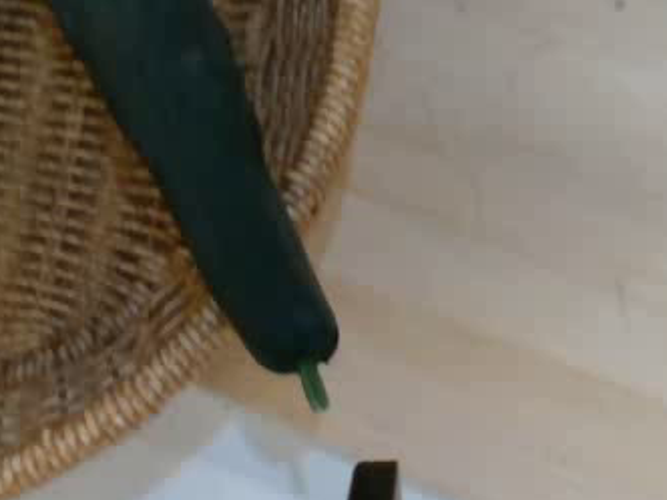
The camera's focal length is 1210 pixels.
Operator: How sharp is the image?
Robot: The image is soft and somewhat blurry.
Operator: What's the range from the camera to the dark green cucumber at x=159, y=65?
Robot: Around 0.279 meters
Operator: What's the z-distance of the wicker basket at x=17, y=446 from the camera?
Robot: Around 0.304 meters
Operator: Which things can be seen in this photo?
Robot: A wicker basket, a dark green vegetable with a stem, a pale wooden surface, and a small dark gripper tip
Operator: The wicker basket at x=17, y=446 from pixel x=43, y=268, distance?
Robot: Around 0.076 meters
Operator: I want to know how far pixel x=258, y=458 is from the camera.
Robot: Around 0.354 meters
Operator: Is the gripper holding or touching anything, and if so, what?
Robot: No, the gripper doesn't appear to be holding or touching anything.
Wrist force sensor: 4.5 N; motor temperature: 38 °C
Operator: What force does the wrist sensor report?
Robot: The wrist force sensor reports 4.5 N.
